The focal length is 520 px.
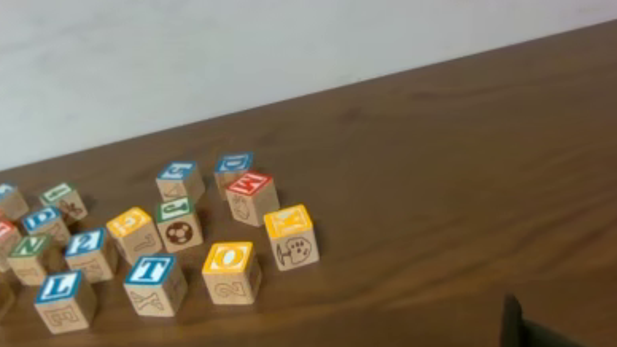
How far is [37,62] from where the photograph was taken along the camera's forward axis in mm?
552

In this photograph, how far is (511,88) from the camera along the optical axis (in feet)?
1.78

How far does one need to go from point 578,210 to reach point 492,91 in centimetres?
20.1

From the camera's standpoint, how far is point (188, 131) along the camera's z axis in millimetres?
597

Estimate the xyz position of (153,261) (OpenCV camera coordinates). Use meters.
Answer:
(-0.108, 0.062, 0.347)

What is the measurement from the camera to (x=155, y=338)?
32.6cm

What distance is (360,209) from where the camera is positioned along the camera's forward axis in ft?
1.35

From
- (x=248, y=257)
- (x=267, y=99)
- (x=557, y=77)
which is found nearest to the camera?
(x=248, y=257)

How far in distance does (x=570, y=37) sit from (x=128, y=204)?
512mm

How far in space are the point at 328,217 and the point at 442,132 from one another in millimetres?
150

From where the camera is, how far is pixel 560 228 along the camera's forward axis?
1.181 ft

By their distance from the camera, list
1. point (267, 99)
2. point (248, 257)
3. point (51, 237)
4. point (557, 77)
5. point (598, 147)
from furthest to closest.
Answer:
point (267, 99) > point (557, 77) > point (598, 147) > point (51, 237) > point (248, 257)

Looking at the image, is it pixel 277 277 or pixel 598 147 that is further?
pixel 598 147

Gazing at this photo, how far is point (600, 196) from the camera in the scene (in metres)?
0.38

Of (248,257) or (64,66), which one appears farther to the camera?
(64,66)

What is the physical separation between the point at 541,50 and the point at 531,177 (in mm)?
253

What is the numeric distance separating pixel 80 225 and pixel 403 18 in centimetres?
40.9

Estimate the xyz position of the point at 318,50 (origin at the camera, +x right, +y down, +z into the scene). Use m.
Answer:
(0.009, -0.140, 0.600)

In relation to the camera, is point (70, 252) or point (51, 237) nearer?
point (70, 252)

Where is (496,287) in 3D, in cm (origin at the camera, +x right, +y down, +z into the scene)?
(11.0, 6.8, 32.5)

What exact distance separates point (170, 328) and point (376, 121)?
0.30 metres

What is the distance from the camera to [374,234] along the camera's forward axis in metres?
0.38

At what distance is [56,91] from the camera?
0.57m
